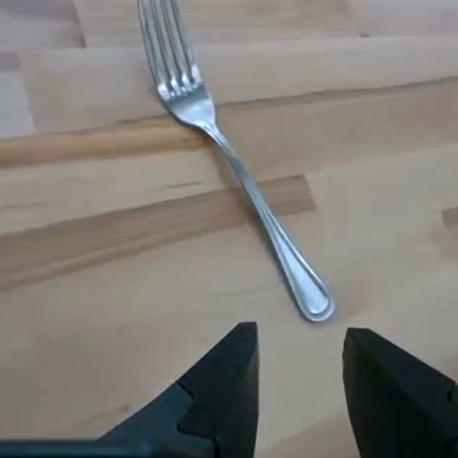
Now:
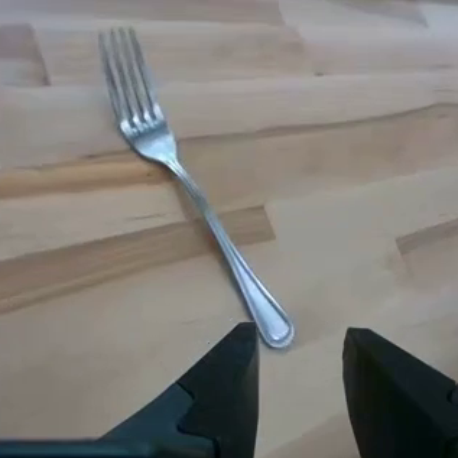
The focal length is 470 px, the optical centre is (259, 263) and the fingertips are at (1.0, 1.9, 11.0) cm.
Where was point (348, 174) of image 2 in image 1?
[394, 142]
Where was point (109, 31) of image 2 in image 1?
out of view
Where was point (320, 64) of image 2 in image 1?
[366, 24]
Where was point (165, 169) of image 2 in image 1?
[203, 135]
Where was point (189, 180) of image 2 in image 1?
[228, 147]
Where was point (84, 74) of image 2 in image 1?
[121, 34]
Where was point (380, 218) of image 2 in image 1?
[426, 190]
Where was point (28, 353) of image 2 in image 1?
[64, 321]
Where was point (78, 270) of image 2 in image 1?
[115, 239]
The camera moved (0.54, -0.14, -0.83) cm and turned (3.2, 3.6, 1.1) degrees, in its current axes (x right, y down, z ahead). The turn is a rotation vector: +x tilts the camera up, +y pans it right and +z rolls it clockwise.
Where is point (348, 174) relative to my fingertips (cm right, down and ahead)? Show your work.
In image 1: (394, 142)
Lens distortion: small
Corrected for the turn = (394, 142) rotated by (-3.2, -3.6, -1.1) degrees = (359, 169)
Shift in x = 359 - 348 = 11 px
Pixels from centre = 359 - 259 = 100 px
Depth = (focal length * move right - pixels from centre * move ahead) / shift = (470 * 0.54 - 100 * (-0.83)) / 11 = (253.8 - (-83)) / 11 = 336.8 / 11 = 30.6 cm
Right of the camera = (x - centre x) * depth / focal length = (348 - 259) * 30.6 / 470 = 5.8 cm
Down from the camera = (y - centre y) * depth / focal length = (174 - 263) * 30.6 / 470 = -5.8 cm
Offset = (right, down, depth) - fingertips = (5.8, -5.8, 30.6) - (1.0, 1.9, 11.0) = (4.8, -7.7, 19.6) cm
If I closed now, would that point be between the fingertips? no
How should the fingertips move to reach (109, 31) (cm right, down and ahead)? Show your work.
In image 1: out of view, so can't triangulate
Depth by eye ~ 26.1 cm
Right of the camera ~ -8.4 cm
Down from the camera ~ -13.1 cm
Offset = (right, down, depth) - fingertips = (-8.4, -13.1, 26.1) - (1.0, 1.9, 11.0) = (-9.4, -15.0, 15.1) cm
If I closed now, would that point be between the fingertips? no
